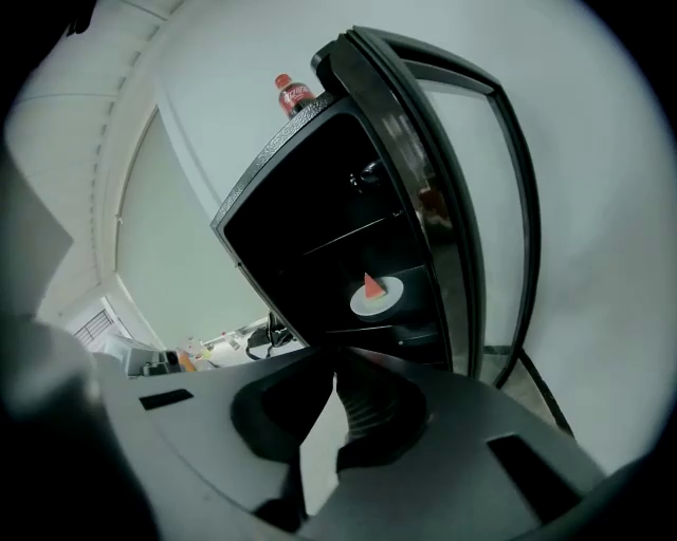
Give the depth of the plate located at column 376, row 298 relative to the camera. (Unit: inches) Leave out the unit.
17.3
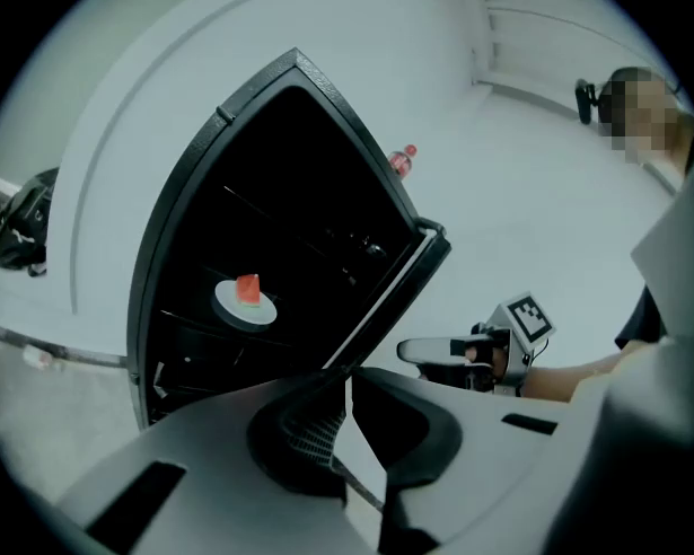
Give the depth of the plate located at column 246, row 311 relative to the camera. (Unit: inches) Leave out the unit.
14.1
